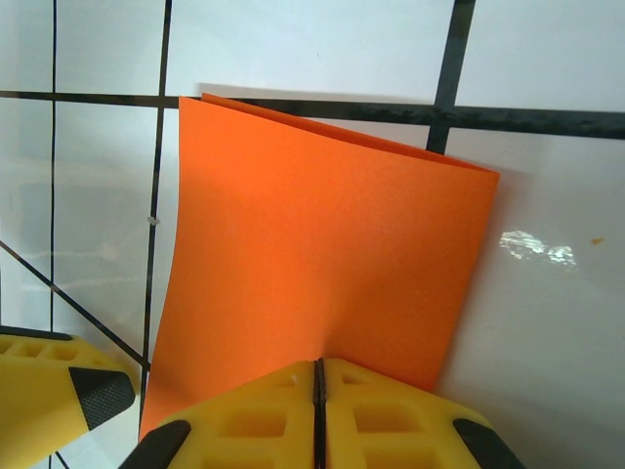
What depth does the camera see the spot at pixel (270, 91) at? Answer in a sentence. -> The spot at pixel (270, 91) has a depth from the camera of 0.101 m.
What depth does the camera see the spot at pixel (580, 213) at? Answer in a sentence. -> The spot at pixel (580, 213) has a depth from the camera of 0.061 m.
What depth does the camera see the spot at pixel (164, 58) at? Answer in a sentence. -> The spot at pixel (164, 58) has a depth from the camera of 0.129 m.
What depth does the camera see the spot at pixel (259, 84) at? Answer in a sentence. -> The spot at pixel (259, 84) has a depth from the camera of 0.103 m.
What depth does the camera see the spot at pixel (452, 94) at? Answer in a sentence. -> The spot at pixel (452, 94) has a depth from the camera of 0.072 m.
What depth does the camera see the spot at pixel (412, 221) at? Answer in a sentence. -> The spot at pixel (412, 221) has a depth from the camera of 0.075 m.
